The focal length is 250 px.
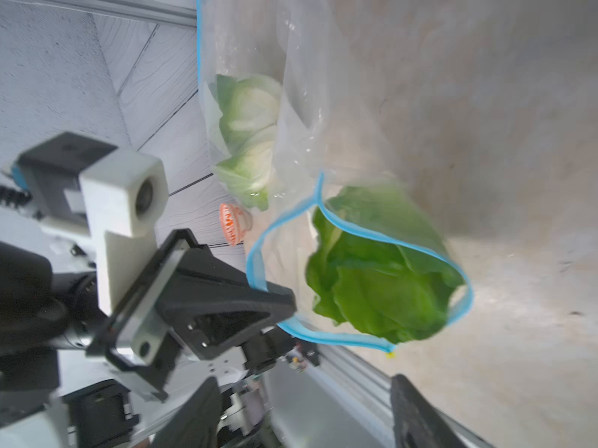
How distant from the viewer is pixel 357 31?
29.2cm

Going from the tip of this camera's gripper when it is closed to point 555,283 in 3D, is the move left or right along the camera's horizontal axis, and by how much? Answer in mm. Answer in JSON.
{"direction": "right", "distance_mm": 200}

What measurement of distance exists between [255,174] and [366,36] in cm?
21.8

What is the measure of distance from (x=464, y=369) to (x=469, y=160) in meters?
0.211

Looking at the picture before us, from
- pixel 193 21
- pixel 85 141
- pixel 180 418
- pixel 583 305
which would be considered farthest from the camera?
pixel 193 21

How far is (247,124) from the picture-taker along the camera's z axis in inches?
15.24

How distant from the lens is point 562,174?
0.176 m

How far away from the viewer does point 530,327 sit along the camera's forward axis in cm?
20.8

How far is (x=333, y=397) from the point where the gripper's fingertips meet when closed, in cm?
50.0

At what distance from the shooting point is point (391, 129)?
0.281m

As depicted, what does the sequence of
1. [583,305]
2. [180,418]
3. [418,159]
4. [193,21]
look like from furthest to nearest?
[193,21] → [418,159] → [583,305] → [180,418]

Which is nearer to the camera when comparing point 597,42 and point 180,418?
point 180,418

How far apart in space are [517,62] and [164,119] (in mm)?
713

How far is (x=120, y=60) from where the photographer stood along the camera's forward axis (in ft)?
2.023

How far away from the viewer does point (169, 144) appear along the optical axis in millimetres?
681

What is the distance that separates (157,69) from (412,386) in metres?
0.798

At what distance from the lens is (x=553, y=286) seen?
0.626ft

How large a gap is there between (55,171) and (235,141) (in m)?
0.319

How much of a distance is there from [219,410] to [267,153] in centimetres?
33.0

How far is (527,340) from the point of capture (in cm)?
21.2

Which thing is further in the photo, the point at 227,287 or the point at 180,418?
the point at 227,287

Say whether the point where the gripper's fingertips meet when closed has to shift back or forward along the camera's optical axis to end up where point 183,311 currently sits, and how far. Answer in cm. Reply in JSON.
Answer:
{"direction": "forward", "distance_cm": 5.2}

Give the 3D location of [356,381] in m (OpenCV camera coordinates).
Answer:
(0.103, 0.263, 0.432)

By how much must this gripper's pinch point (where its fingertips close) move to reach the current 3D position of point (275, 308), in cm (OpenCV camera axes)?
(-1.9, -0.6, 6.4)

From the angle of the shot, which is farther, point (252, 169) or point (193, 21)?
point (193, 21)

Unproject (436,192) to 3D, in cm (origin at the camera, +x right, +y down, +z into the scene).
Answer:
(14.2, -2.9, 25.5)

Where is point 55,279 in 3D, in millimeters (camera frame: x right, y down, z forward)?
(-158, 34, 167)
